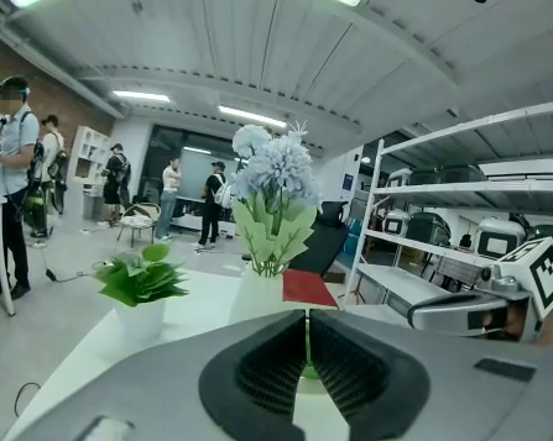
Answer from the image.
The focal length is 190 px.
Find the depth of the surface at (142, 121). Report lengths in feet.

13.3 feet

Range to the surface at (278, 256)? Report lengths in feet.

0.7 feet

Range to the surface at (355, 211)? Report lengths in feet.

14.8 feet

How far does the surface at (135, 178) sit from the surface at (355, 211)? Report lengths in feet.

18.5 feet

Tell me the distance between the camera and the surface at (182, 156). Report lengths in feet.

14.9 feet

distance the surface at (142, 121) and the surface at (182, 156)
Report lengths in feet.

4.7 feet

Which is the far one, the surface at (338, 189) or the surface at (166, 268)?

the surface at (338, 189)

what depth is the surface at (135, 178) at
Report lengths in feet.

13.8 feet

